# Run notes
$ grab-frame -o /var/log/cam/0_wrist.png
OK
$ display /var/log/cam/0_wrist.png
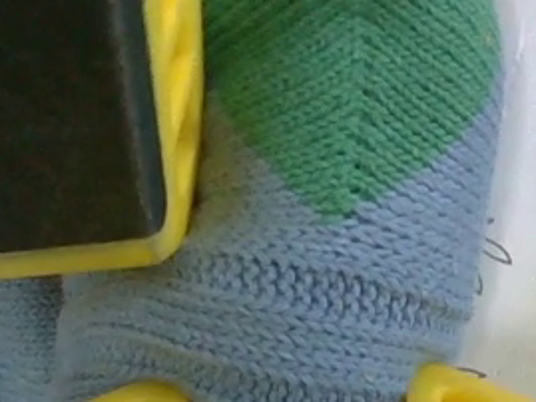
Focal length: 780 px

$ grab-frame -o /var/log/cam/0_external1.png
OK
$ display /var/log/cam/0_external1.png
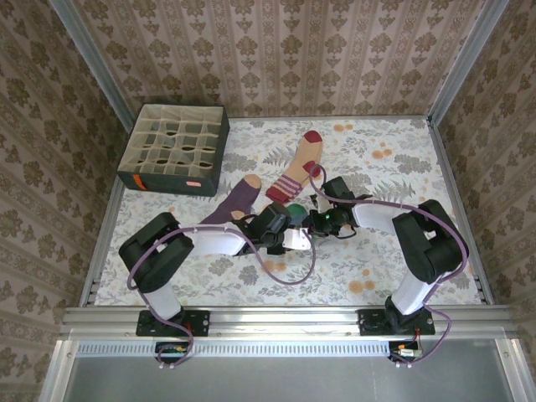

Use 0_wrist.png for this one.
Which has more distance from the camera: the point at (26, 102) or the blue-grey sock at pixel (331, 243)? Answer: the blue-grey sock at pixel (331, 243)
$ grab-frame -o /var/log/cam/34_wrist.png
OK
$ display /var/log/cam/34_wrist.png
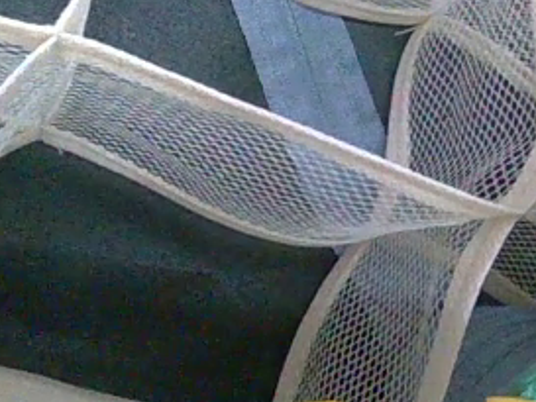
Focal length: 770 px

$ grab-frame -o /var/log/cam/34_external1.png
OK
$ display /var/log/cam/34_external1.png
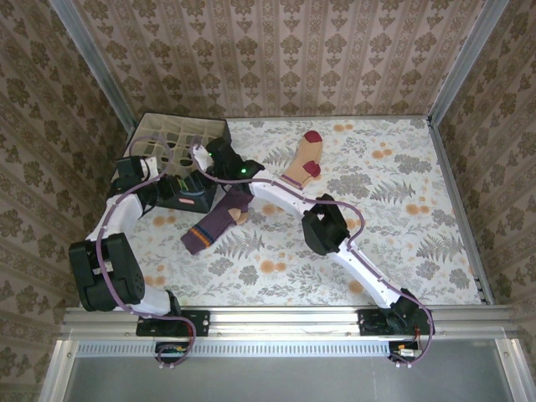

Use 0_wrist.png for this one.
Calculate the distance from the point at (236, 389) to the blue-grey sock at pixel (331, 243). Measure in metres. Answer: approximately 0.018 m
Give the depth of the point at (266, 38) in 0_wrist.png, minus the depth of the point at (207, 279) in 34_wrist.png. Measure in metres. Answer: -0.115 m
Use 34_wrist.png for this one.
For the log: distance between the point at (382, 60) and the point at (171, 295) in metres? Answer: approximately 0.081 m
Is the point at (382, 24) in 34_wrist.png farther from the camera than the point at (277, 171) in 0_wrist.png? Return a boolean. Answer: true
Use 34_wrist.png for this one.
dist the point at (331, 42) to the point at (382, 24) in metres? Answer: approximately 0.015 m
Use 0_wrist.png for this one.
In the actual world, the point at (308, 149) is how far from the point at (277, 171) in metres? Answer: approximately 0.004 m
